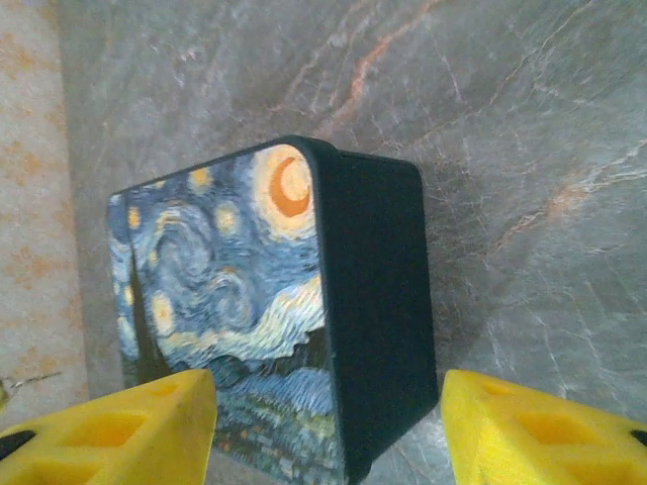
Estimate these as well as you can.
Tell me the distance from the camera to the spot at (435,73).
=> About 17.6 centimeters.
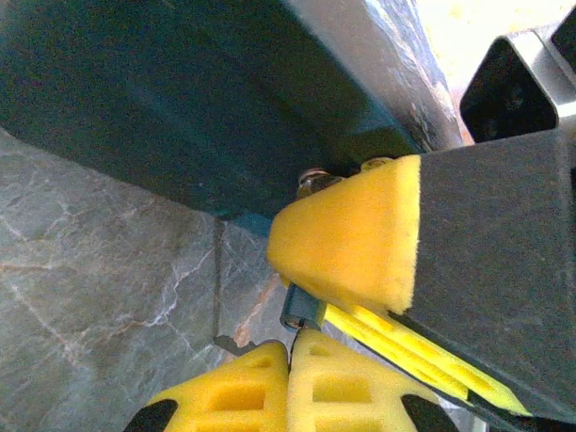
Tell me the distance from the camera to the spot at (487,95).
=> About 14.3 centimeters.
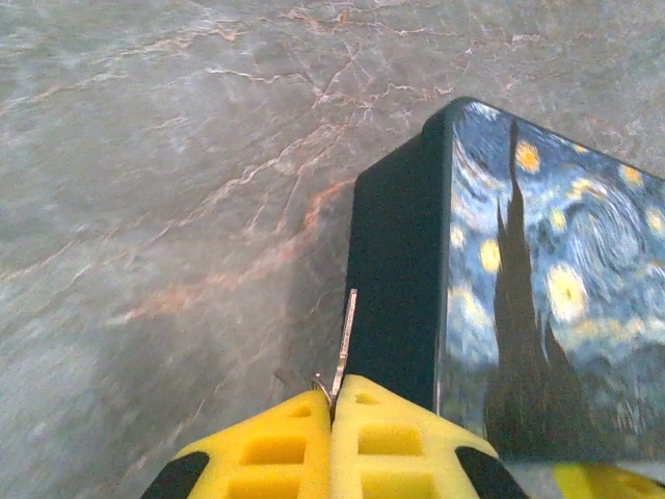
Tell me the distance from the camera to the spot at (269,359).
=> About 17.9 centimeters.
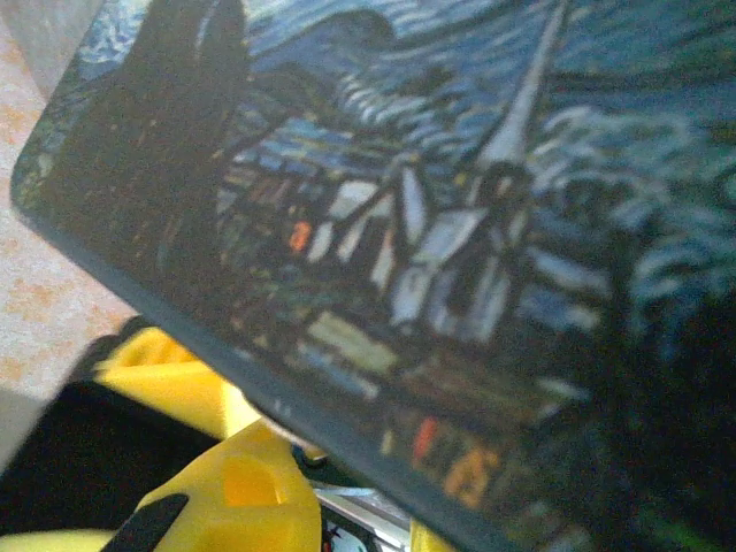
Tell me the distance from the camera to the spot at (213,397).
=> About 13.4 centimeters.
